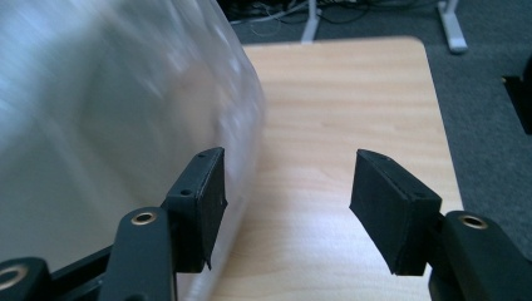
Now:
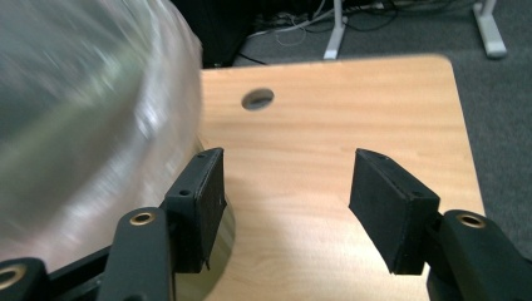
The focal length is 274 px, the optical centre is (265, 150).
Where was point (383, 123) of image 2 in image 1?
[362, 100]
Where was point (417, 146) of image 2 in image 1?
[394, 121]
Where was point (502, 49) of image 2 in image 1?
[463, 45]
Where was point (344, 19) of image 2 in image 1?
[318, 11]
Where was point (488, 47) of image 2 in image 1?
[451, 42]
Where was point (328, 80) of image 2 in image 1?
[307, 60]
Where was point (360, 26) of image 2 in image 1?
[334, 19]
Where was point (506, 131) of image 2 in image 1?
[466, 120]
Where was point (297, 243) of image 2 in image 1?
[281, 215]
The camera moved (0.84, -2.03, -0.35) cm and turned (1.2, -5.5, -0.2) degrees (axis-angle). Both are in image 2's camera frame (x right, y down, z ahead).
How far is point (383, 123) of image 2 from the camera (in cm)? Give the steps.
In image 1: (362, 100)
Lens distortion: small
Corrected for the turn = (362, 100) rotated by (-1.2, 5.5, 0.2) degrees = (392, 104)
Disparity in y = 104 − 123 = -19 px
Pixels from centre = 104 − 150 = -46 px
Depth = (focal length × move down − pixels from centre × move ahead) ÷ disparity = (274 × (-2.03) − (-46) × (-0.35)) ÷ (-19) = (-556.22 − 16.1) ÷ (-19) = -572.32 ÷ (-19) = 30.1 cm
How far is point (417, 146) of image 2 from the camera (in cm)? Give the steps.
In image 1: (394, 121)
Lens distortion: small
Corrected for the turn = (394, 121) rotated by (-1.2, 5.5, 0.2) degrees = (428, 126)
Disparity in y = 126 − 146 = -20 px
Pixels from centre = 126 − 150 = -24 px
Depth = (focal length × move down − pixels from centre × move ahead) ÷ disparity = (274 × (-2.03) − (-24) × (-0.35)) ÷ (-20) = (-556.22 − 8.4) ÷ (-20) = -564.62 ÷ (-20) = 28.2 cm
